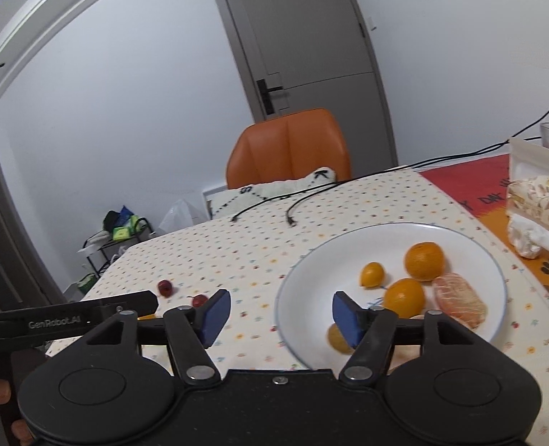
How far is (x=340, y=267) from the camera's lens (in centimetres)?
28.4

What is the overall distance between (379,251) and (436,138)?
1.161 meters

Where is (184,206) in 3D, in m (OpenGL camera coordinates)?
(-0.580, 0.111, -1.677)

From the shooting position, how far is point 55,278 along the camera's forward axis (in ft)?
6.862

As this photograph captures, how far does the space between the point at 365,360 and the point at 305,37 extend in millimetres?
1819

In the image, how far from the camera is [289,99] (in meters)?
1.579

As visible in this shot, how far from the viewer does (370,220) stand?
392 mm

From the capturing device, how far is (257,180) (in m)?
1.008

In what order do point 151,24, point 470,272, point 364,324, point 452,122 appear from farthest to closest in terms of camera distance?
1. point 151,24
2. point 452,122
3. point 470,272
4. point 364,324

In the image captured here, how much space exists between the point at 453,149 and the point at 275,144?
0.799 metres

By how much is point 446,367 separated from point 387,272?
9.12 inches

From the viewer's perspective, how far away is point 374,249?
0.287 metres

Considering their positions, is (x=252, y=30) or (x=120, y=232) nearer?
(x=252, y=30)

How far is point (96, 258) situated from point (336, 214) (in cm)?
218.2

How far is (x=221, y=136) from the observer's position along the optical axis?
168.9 centimetres

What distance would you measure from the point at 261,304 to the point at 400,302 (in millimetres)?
159

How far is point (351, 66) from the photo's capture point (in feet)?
4.842

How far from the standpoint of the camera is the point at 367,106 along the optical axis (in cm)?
158.1

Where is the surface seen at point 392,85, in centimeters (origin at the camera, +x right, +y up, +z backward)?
(71.5, 85.5, -138.2)

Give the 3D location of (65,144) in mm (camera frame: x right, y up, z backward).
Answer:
(-1719, 657, -1647)

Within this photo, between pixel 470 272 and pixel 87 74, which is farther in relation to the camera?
pixel 87 74

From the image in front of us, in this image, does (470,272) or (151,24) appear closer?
(470,272)

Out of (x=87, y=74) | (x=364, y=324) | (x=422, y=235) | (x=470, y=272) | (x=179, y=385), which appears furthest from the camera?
(x=87, y=74)
